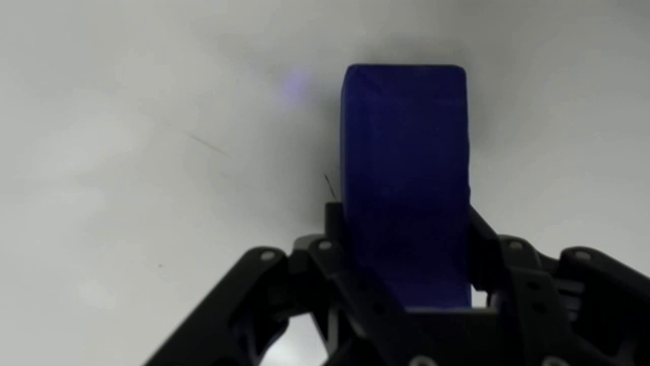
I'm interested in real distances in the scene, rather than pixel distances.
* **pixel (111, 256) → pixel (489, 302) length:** 177 mm
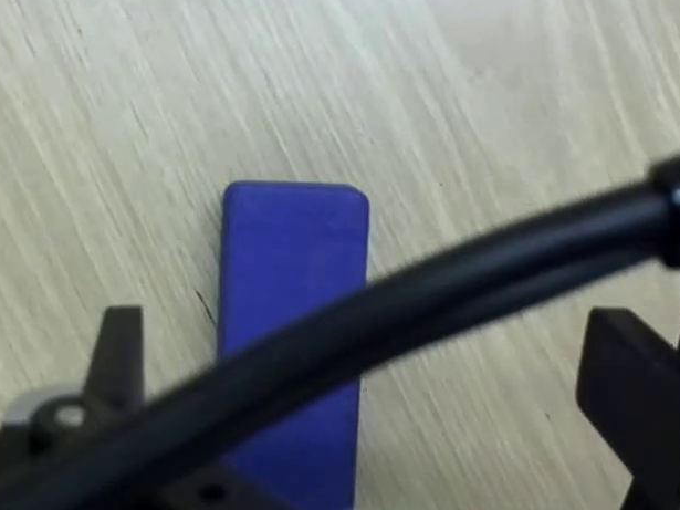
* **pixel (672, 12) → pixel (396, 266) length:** 136 mm
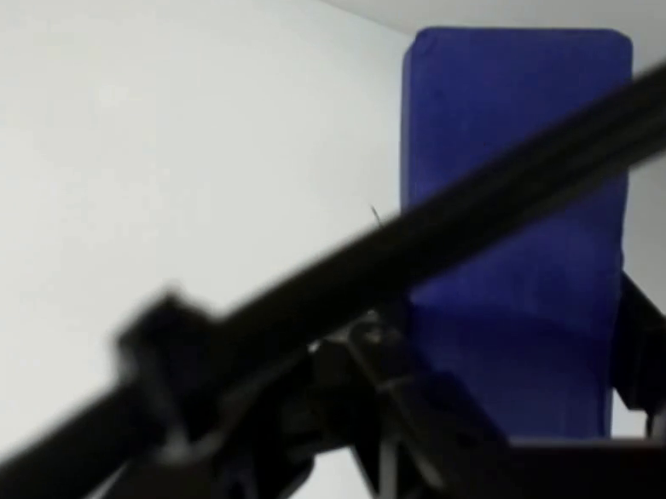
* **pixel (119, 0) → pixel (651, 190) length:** 466 mm
